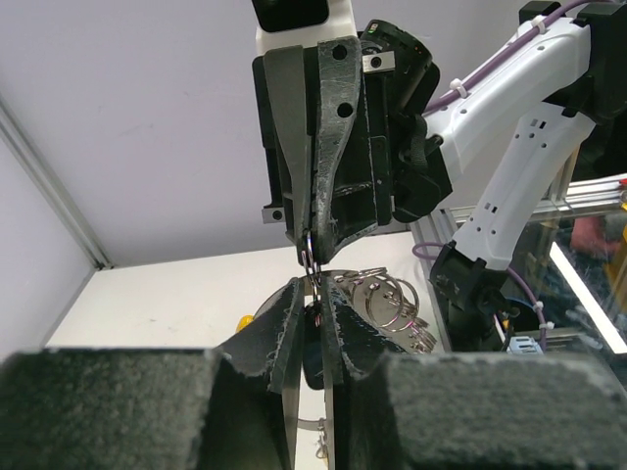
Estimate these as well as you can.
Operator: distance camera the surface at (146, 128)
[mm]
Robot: ~717 millimeters
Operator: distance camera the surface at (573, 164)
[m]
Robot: ~0.71 meters
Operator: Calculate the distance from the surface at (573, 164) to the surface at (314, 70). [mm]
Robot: ~705 millimeters
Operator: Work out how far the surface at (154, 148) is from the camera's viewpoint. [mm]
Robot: ~740 millimeters
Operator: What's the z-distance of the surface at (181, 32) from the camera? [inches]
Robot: ~24 inches
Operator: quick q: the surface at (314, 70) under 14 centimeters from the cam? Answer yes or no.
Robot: no
